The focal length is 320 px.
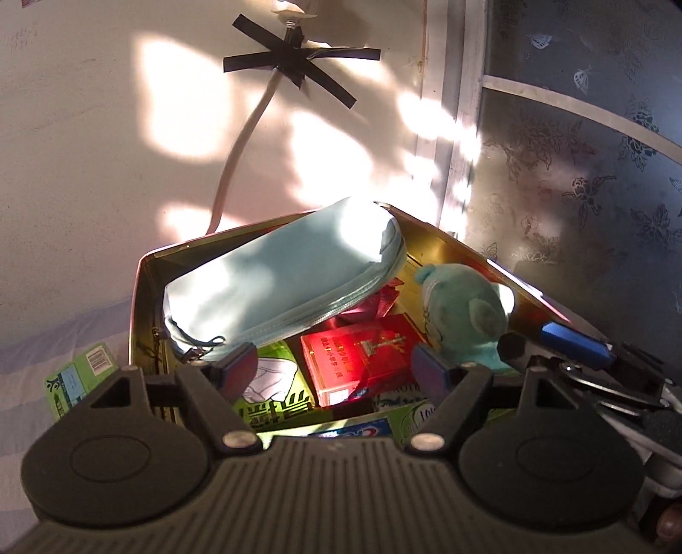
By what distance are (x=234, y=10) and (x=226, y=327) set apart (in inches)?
13.46

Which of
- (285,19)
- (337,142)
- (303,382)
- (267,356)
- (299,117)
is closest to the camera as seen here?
(303,382)

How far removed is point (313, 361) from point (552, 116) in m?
0.474

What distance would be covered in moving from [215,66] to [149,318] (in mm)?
277

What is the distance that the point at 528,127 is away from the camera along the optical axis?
394 millimetres

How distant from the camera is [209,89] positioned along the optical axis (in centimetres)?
29.5

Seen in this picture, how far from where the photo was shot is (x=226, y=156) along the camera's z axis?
1.153 ft

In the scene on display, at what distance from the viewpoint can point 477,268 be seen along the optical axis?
0.295m

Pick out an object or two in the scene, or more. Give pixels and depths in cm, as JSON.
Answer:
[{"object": "tin", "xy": [143, 298], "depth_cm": 25.1}]

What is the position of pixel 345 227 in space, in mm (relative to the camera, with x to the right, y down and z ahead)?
(11, -45, 293)

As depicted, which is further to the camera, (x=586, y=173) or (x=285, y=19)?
(x=586, y=173)

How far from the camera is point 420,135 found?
1.692 feet

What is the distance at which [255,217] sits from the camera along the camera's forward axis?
1.375ft

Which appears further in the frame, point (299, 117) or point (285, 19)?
point (299, 117)

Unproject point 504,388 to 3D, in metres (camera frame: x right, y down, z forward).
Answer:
(0.053, 0.035, 0.085)

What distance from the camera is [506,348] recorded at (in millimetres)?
156

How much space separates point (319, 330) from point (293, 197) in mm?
250

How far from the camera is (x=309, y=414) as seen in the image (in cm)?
19.8
